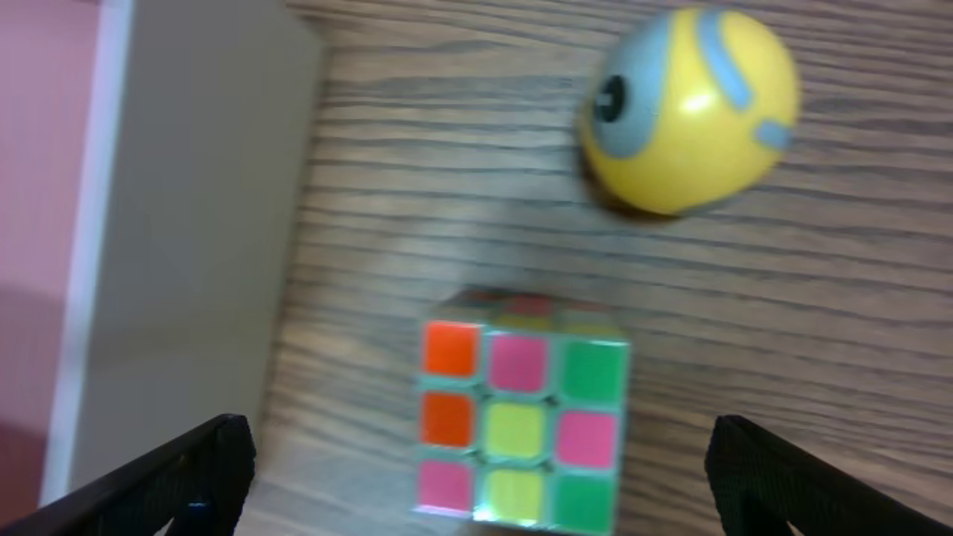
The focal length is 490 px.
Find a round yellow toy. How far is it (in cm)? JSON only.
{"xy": [690, 110], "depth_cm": 11.8}
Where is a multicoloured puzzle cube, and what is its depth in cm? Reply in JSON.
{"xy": [524, 356], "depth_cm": 12.8}
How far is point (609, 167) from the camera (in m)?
0.14
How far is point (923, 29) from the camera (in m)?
0.16
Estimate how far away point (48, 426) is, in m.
0.22
